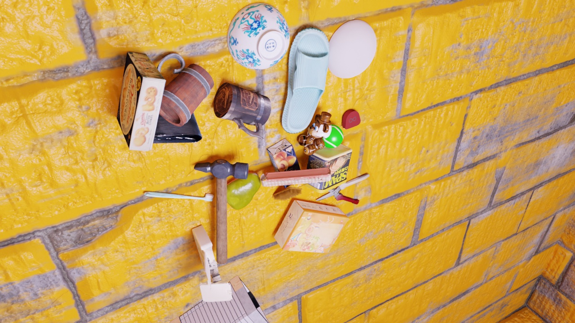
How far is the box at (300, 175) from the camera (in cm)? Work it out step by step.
Opposite edges: (261, 180), (330, 174)
Physical size ~ 18.3 cm
Apparent size = sqrt((330 - 261)**2 + (180 - 174)**2) = 69 px
Focal length ~ 410 px
Distance from the camera = focal length * physical size / apparent size = 410 * 18.3 / 69 = 108.7 cm
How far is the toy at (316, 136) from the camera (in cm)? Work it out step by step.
Opposite edges: (330, 113), (302, 145)
Physical size ~ 11.3 cm
Apparent size = sqrt((330 - 302)**2 + (145 - 113)**2) = 43 px
Distance from the camera = focal length * physical size / apparent size = 410 * 11.3 / 43 = 107.7 cm
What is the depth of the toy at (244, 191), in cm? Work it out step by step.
Opposite edges: (256, 173), (229, 205)
Physical size ~ 11.0 cm
Apparent size = sqrt((256 - 229)**2 + (205 - 173)**2) = 42 px
Distance from the camera = focal length * physical size / apparent size = 410 * 11.0 / 42 = 107.4 cm
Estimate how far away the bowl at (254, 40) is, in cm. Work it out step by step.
Opposite edges: (258, 2), (258, 69)
Physical size ~ 14.3 cm
Apparent size = 69 - 2 = 67 px
Distance from the camera = focal length * physical size / apparent size = 410 * 14.3 / 67 = 87.5 cm
